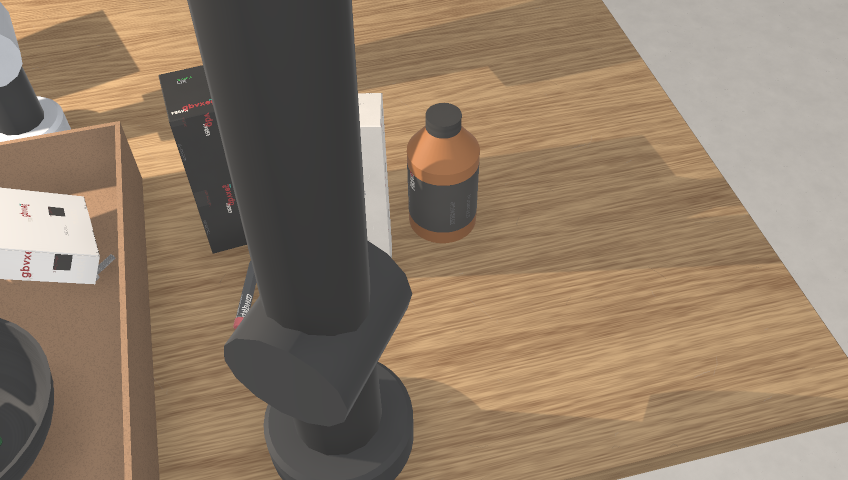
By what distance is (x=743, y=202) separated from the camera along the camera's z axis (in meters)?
1.901

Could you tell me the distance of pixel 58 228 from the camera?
2.203 feet

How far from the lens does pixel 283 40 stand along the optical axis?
0.302 meters

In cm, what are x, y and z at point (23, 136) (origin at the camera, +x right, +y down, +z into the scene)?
(-39.2, -10.1, 79.0)

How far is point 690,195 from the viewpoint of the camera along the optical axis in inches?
30.61

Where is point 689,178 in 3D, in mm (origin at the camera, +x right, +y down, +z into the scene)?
(261, -60, 792)

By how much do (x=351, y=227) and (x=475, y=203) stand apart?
33.8 centimetres

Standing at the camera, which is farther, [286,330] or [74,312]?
[74,312]

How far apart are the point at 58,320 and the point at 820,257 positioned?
1624 millimetres

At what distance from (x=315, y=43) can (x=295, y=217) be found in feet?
0.312

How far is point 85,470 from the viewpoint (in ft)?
1.966

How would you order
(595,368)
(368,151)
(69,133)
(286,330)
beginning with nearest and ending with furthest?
(286,330)
(368,151)
(595,368)
(69,133)

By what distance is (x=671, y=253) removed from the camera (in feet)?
2.399

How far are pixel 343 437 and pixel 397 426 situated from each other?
49 millimetres

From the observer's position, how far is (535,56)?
0.921 m

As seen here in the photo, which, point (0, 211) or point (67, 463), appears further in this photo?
point (0, 211)

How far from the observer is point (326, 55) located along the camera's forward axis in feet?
1.040
